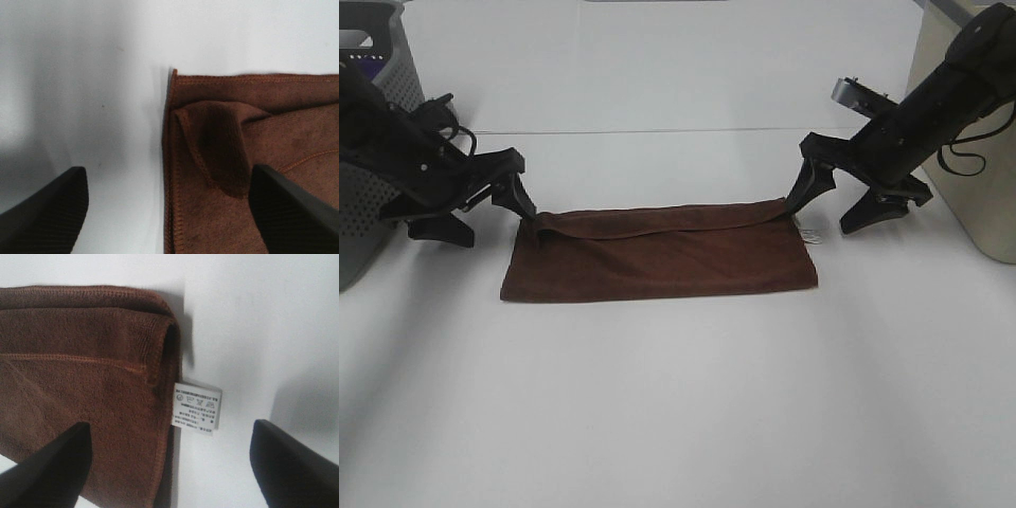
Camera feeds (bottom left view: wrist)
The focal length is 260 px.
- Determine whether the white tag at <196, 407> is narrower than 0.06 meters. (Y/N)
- Y
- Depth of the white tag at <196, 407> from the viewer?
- Somewhere near 0.137 meters.
